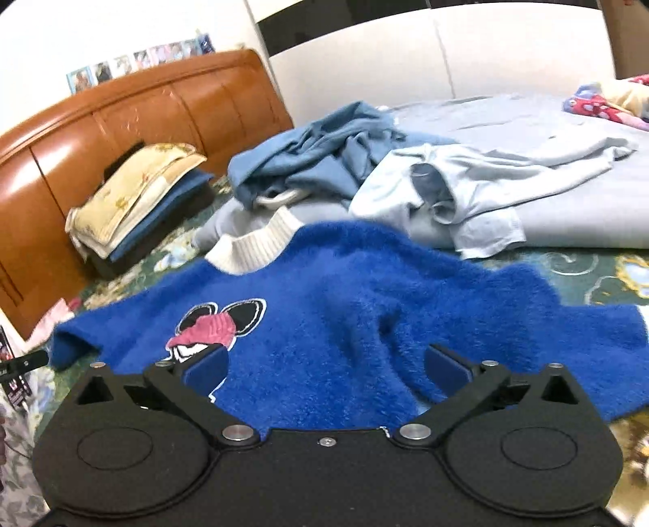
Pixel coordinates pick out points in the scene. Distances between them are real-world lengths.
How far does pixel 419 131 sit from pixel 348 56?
1071 mm

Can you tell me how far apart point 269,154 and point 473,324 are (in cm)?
39.1

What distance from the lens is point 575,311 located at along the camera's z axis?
0.189 m

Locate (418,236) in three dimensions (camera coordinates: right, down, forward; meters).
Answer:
(0.111, -0.043, 0.363)

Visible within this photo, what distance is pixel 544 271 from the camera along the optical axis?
0.266 meters

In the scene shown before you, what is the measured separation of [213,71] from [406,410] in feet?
5.033

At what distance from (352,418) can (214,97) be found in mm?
1392

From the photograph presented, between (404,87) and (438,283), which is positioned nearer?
(438,283)

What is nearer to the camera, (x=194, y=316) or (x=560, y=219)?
(x=560, y=219)

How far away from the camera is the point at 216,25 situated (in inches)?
48.59

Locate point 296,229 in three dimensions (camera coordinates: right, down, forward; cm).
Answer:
(-4.7, -5.9, 42.8)

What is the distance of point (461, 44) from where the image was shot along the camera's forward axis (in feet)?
3.746

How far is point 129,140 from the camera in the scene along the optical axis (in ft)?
2.689

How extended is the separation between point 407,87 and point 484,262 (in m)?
1.506

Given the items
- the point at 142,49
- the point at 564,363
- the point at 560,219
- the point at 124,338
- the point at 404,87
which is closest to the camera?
the point at 564,363

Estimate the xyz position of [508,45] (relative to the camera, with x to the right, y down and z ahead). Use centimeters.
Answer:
(92.5, -116.2, 102.1)

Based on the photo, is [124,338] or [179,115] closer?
[124,338]

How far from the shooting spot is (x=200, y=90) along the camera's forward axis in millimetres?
1070

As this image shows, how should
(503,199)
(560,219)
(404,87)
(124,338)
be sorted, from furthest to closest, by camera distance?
(404,87)
(124,338)
(503,199)
(560,219)

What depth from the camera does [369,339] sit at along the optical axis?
0.228m

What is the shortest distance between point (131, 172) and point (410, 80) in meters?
1.441

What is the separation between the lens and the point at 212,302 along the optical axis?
41.1cm

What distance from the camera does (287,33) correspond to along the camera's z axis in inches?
56.98
